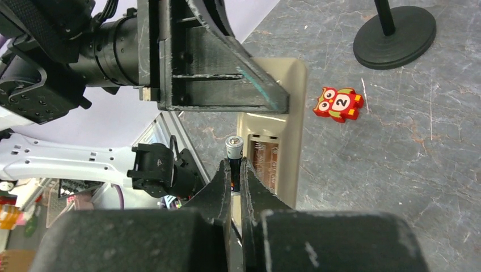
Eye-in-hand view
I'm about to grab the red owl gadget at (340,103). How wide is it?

6.7 cm

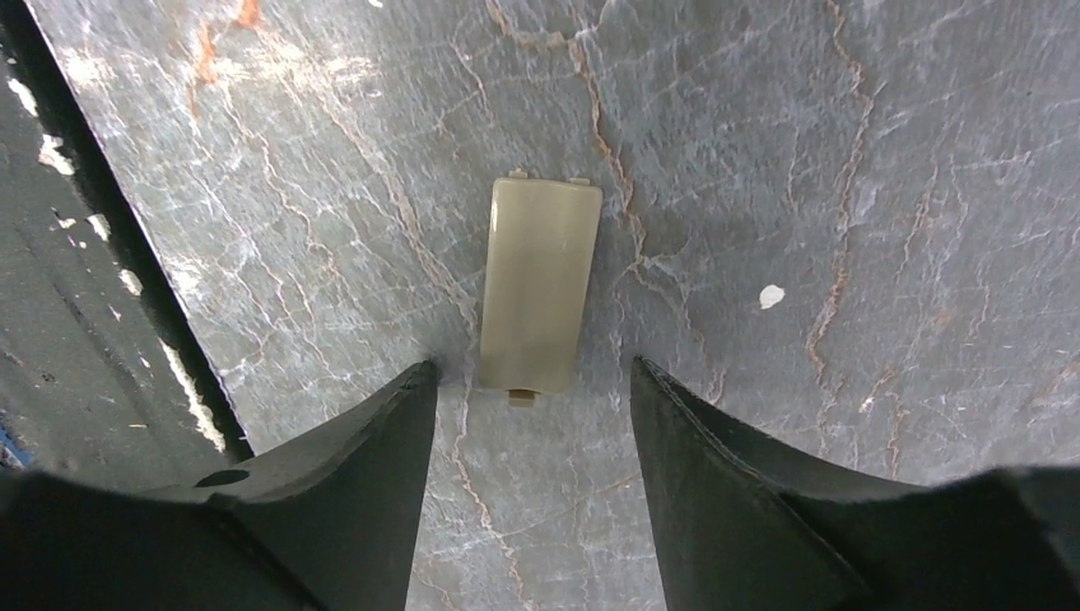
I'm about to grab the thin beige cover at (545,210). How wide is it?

2.4 cm

